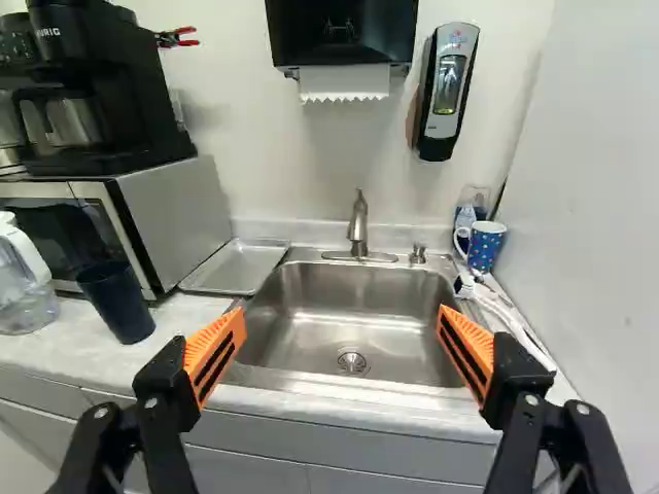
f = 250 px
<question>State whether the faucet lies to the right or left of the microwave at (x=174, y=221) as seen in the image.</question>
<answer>Right.</answer>
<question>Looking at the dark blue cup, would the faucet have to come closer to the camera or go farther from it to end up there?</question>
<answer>Closer.</answer>
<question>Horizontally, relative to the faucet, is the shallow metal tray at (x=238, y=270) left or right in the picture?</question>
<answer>Left.</answer>
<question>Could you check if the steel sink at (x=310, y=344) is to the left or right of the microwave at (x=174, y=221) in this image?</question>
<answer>Right.</answer>
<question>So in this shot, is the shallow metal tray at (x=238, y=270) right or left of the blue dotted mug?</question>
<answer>Left.</answer>
